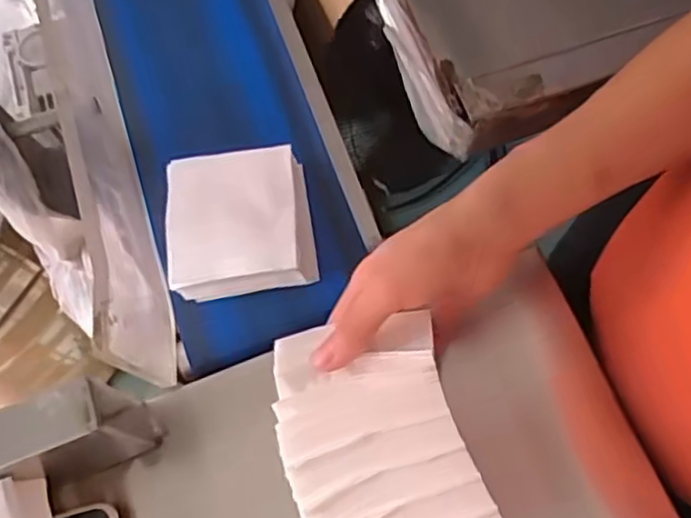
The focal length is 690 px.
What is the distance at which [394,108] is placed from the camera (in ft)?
3.799

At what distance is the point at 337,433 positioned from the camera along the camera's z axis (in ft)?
1.259

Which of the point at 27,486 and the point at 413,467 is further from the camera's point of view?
the point at 27,486

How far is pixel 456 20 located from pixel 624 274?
713 millimetres

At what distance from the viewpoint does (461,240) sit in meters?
0.390

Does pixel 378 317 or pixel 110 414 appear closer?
pixel 378 317

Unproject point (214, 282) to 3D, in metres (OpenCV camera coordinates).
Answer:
(-0.090, 0.016, 0.490)

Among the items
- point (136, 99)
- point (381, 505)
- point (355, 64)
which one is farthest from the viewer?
point (355, 64)

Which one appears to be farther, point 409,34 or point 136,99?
point 136,99

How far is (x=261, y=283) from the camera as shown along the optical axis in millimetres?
498

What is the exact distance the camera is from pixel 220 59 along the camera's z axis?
0.987 metres

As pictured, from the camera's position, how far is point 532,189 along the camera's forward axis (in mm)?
394

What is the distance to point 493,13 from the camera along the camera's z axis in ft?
3.429

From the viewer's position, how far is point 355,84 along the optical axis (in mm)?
1115

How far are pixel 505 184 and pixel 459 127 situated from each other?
0.086 meters

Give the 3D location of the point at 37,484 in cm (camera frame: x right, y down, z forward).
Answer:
(-17.7, 13.1, 42.7)

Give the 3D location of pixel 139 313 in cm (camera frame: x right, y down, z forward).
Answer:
(-13.6, 3.5, 47.7)

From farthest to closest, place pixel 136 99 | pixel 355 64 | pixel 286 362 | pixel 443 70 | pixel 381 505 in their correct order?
1. pixel 355 64
2. pixel 136 99
3. pixel 443 70
4. pixel 286 362
5. pixel 381 505

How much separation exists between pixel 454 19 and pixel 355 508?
84.9 cm

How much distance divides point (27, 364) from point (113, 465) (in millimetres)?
736

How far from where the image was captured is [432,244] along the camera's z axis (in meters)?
0.387

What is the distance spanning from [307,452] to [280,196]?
0.633 feet

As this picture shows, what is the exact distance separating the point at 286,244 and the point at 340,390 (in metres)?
0.132
